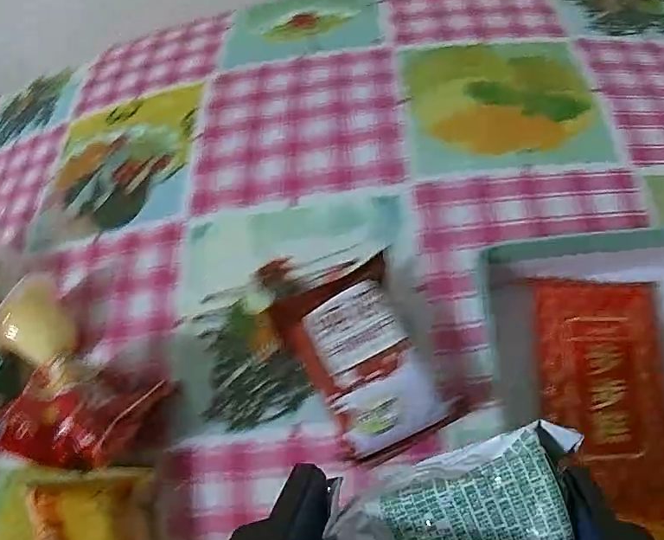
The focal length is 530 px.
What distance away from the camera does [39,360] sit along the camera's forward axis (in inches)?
9.78

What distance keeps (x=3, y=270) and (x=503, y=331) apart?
275mm

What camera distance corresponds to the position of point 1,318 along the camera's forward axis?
238 mm

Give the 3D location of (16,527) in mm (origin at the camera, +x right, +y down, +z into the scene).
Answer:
(-172, 122, 218)

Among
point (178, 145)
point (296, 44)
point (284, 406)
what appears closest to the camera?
point (284, 406)

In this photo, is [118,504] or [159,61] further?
[159,61]

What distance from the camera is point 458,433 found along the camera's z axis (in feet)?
0.667

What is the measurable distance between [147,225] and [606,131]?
269 millimetres

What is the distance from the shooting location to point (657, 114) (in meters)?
0.273

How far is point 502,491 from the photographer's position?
91 mm

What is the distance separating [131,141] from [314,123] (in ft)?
0.421

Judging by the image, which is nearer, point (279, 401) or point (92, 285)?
point (279, 401)

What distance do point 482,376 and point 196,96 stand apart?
0.265 metres

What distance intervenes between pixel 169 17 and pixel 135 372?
1.011 ft

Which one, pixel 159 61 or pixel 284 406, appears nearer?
pixel 284 406

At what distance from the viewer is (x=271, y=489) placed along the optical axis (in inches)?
8.14

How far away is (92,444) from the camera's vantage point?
0.582 feet

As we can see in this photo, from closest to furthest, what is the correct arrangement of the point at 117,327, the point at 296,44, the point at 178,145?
the point at 117,327
the point at 178,145
the point at 296,44

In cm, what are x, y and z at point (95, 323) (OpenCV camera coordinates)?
(-13.1, 2.5, 27.1)

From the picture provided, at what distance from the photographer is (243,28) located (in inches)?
15.06

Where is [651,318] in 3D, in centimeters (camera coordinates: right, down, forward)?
(13.6, 1.8, 19.8)

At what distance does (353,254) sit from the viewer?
10.24 inches

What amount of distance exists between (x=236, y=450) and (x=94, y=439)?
6.5 centimetres
